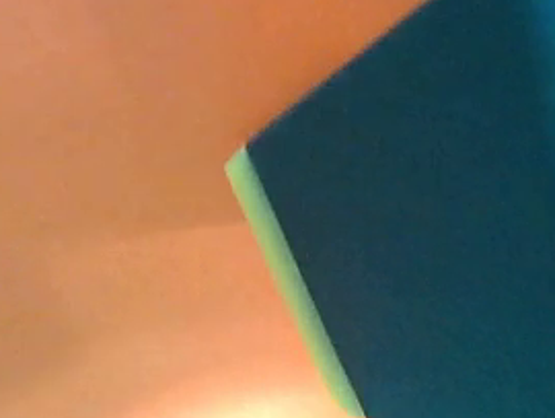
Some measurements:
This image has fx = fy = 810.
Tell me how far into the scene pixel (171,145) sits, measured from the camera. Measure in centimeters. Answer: 12.9
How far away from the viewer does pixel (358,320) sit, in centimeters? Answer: 8.3
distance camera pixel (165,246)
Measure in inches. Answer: 5.1
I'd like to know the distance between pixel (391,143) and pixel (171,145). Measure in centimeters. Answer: 6.8
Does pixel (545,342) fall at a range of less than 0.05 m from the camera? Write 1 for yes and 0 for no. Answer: 0
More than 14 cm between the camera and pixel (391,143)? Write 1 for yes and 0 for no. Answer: 0
